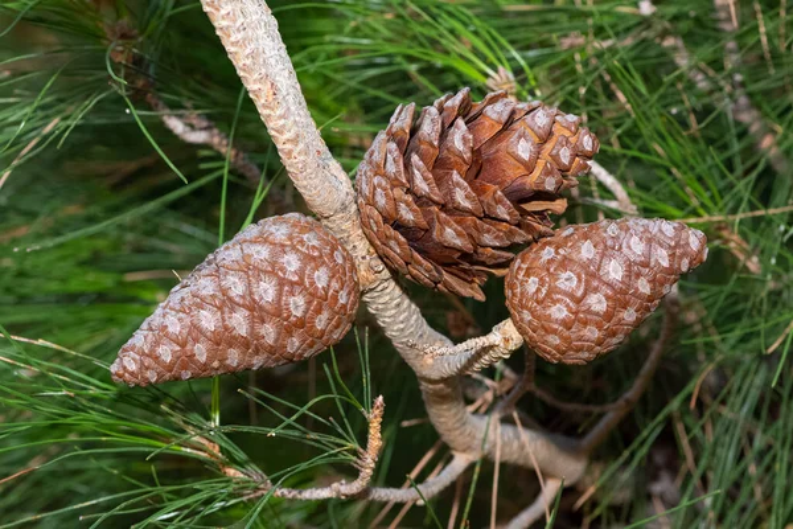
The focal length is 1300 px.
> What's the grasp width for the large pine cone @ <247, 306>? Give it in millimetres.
41 mm
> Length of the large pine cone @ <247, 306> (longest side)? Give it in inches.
Somewhere around 3.3 in.
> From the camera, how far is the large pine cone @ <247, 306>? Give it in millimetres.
The depth is 406 mm.
